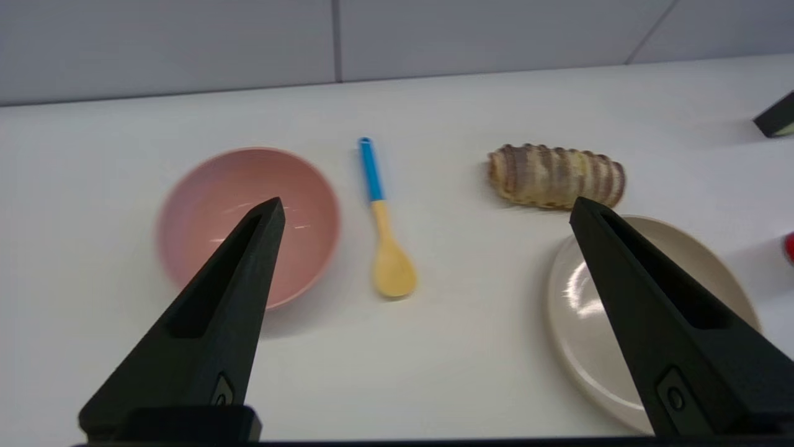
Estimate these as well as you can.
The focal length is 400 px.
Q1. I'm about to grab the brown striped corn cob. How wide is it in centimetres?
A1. 6.7 cm.

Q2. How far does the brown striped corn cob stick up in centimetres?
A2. 4.4 cm.

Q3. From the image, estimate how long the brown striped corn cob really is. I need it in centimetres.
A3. 14.9 cm.

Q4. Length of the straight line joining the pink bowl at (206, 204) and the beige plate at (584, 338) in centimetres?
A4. 37.2 cm.

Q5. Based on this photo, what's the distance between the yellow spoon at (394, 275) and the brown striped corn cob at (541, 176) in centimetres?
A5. 19.0 cm.

